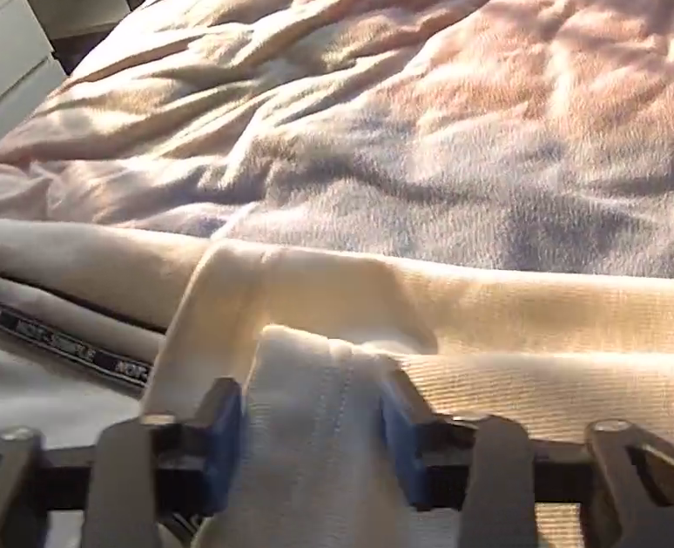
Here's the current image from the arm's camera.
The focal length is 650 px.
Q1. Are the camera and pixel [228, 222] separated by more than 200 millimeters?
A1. yes

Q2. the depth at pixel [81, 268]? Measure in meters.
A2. 0.268 meters

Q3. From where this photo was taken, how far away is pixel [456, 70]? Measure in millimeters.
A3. 340 millimeters

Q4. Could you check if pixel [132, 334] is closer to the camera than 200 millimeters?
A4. no

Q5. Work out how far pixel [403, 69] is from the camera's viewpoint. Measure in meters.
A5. 0.368 meters

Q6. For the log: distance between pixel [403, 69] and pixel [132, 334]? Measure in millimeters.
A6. 224 millimeters

